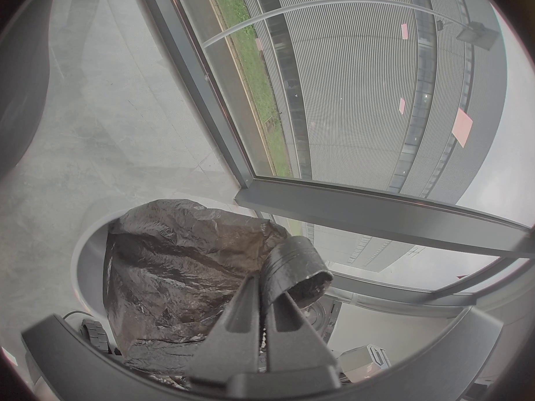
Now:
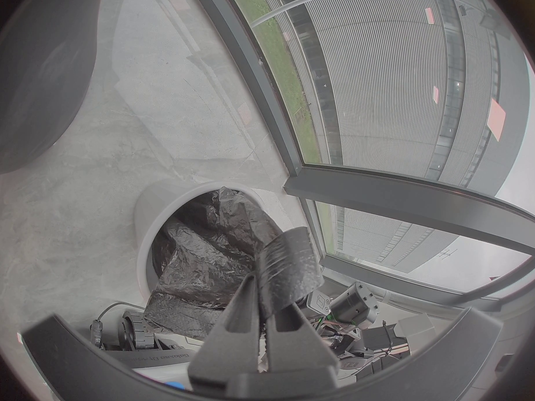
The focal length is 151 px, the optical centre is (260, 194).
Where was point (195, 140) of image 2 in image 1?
[136, 158]
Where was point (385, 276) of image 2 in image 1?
[350, 279]
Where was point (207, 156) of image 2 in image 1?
[148, 173]
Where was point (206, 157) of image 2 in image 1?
[147, 174]
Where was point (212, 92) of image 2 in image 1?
[154, 110]
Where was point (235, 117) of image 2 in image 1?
[179, 133]
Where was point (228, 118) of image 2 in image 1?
[171, 135]
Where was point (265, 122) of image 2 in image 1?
[212, 136]
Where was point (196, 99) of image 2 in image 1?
[138, 118]
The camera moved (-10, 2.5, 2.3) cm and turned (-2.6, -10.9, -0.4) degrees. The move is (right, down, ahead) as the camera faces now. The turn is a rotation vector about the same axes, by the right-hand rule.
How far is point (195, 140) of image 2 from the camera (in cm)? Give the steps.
Match in image 1: (136, 158)
Lens distortion: too large to triangulate
Depth ≈ 37.0 cm
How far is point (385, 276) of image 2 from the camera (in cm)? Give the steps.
Match in image 1: (350, 279)
Lens distortion: too large to triangulate
Depth ≈ 132.2 cm
